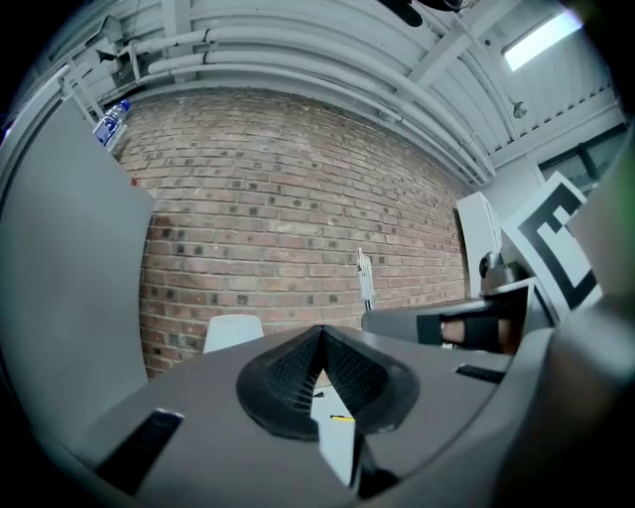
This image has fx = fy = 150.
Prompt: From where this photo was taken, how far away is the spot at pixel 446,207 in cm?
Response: 111.3

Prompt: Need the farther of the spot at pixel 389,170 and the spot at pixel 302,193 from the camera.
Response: spot at pixel 389,170

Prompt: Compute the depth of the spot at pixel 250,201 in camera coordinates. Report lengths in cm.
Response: 58.1

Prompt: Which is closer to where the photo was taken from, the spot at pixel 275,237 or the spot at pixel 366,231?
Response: spot at pixel 275,237

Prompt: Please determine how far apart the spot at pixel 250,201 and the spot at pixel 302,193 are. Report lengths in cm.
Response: 23.3

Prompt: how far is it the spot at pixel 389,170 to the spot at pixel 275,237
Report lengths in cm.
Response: 89.9

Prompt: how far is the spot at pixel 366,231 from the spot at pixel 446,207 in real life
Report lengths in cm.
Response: 106.2

